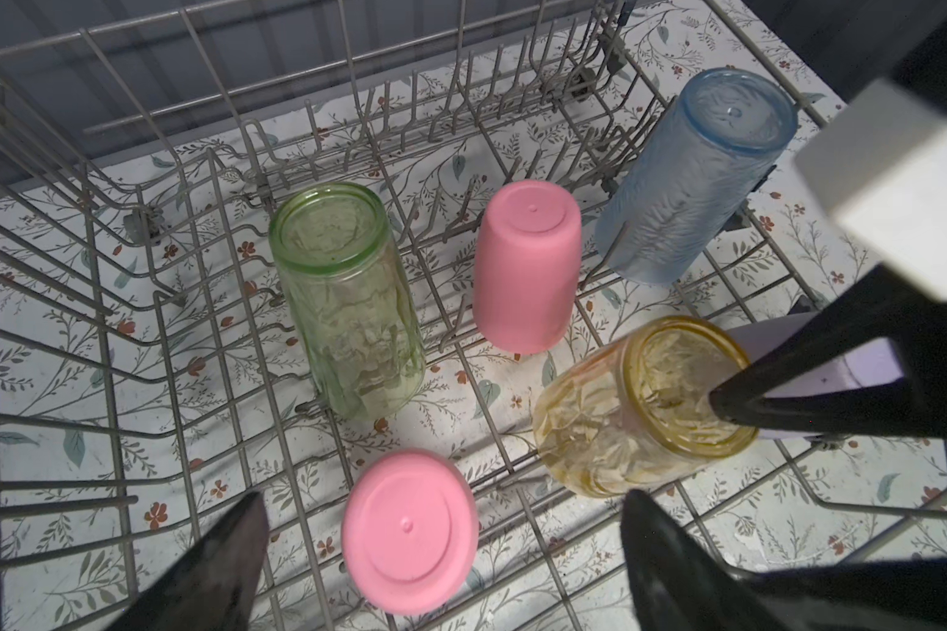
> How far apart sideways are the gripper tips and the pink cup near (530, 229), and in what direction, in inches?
2.2 inches to the right.
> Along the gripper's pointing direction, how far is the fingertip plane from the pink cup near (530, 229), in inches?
6.8 inches.
